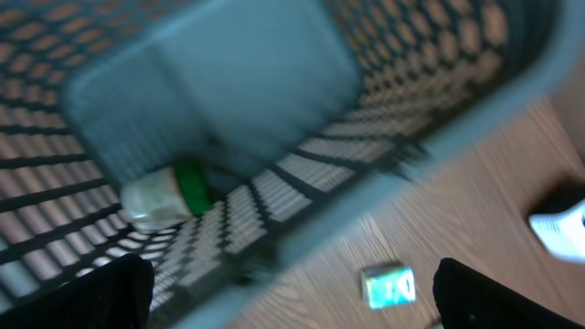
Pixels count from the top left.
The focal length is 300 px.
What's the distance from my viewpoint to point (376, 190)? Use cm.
In this image, the depth of point (376, 190) is roughly 17.1 cm.

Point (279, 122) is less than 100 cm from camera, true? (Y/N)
Y

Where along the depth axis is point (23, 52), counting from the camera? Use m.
The distance from the camera to point (23, 52) is 0.285 m.

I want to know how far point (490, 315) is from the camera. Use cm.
The distance from the camera to point (490, 315) is 7.0 cm.

